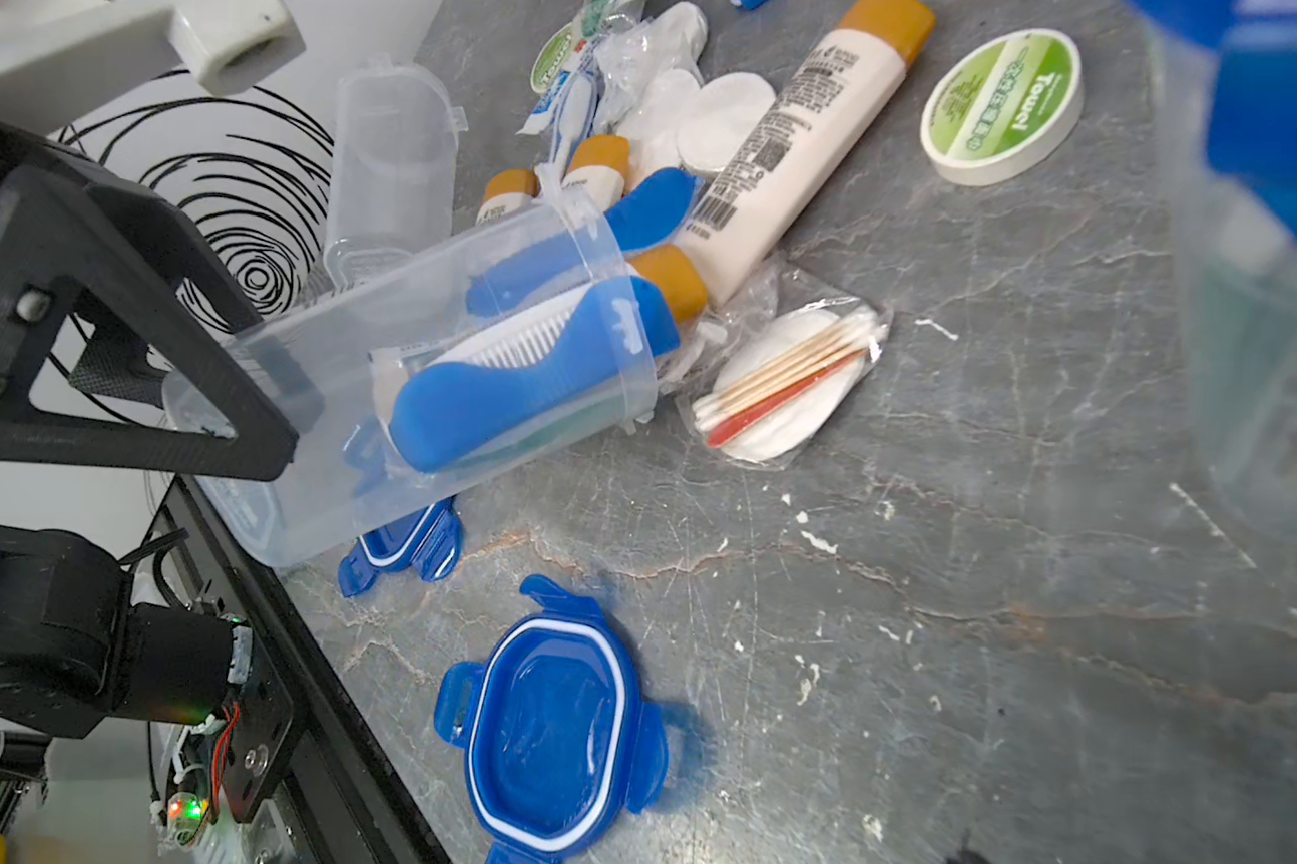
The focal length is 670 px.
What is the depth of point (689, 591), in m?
0.241
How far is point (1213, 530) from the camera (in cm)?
15.6
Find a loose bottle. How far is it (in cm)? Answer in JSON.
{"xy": [813, 134], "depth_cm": 23.9}
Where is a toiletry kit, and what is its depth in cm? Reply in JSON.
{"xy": [515, 385], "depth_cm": 20.6}
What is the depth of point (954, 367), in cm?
20.5
